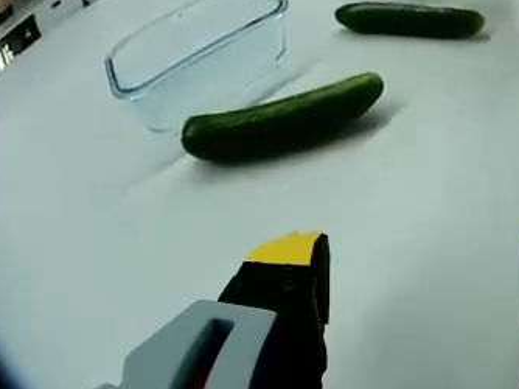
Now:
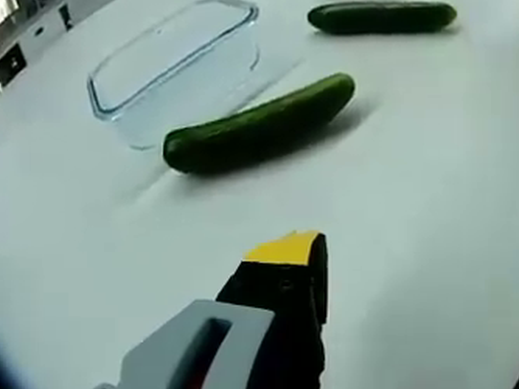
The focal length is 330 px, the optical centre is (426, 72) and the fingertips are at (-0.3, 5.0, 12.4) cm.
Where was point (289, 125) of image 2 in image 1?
[315, 119]
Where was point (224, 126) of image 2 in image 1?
[247, 116]
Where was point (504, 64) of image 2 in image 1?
out of view
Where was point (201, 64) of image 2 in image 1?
[225, 52]
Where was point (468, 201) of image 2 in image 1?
[486, 207]
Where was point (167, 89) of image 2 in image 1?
[189, 74]
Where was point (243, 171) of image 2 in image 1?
[264, 163]
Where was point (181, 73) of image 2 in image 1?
[204, 59]
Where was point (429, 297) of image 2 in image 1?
[439, 300]
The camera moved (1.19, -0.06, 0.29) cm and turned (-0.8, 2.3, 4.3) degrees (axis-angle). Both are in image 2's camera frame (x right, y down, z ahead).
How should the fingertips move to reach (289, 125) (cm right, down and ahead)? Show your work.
Same point in image 1: (315, 119)
Lens distortion: too large to triangulate
Estimated depth ≈ 21.2 cm
Right of the camera ≈ -9.5 cm
Down from the camera ≈ 3.7 cm
From the fingertips = (right, down, depth) − fingertips = (-9.5, 3.7, 21.2) − (-0.3, 5.0, 12.4) = (-9.2, -1.3, 8.8) cm
Is that point where the fingertips would close? no
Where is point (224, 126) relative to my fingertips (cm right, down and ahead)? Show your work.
Same point in image 1: (247, 116)
Lens distortion: too large to triangulate
Estimated depth ≈ 19.3 cm
Right of the camera ≈ -13.9 cm
Down from the camera ≈ 3.7 cm
From the fingertips = (right, down, depth) − fingertips = (-13.9, 3.7, 19.3) − (-0.3, 5.0, 12.4) = (-13.6, -1.3, 6.9) cm
Is that point where the fingertips would close? no
